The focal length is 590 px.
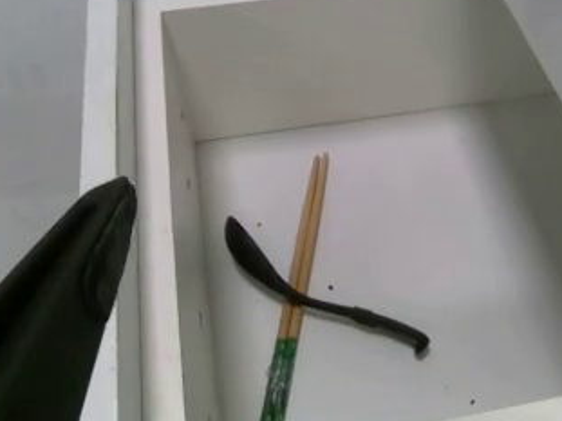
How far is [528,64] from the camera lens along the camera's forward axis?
0.48 m

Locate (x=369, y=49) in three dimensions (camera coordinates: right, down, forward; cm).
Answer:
(6.9, -12.3, 45.3)

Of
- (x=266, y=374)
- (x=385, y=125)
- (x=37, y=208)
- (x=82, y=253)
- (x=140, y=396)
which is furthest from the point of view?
(x=37, y=208)

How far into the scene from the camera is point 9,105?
101.9 cm

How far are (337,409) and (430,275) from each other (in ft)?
0.38

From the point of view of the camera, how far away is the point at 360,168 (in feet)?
1.57

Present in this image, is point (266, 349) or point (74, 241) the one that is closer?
point (74, 241)

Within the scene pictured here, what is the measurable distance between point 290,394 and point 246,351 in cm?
4.2

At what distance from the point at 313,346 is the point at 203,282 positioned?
0.09 m

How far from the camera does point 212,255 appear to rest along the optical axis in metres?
0.45

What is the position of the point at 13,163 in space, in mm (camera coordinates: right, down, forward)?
(-413, -73, 952)

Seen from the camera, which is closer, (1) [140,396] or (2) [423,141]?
(1) [140,396]

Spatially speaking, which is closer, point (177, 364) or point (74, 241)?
point (74, 241)

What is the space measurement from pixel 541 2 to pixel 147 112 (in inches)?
8.78

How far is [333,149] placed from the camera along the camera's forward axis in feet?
1.61

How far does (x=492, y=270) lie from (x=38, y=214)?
707mm

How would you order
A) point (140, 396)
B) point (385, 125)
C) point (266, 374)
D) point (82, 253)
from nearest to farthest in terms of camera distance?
point (82, 253), point (140, 396), point (266, 374), point (385, 125)

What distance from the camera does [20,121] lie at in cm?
99.5

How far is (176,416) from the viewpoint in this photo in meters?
0.26

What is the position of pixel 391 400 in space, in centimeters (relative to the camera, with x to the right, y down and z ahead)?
(7.2, 12.4, 38.1)

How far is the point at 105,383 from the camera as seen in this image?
234 mm

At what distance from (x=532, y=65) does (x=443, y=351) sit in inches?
9.98

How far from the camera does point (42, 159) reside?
948 mm
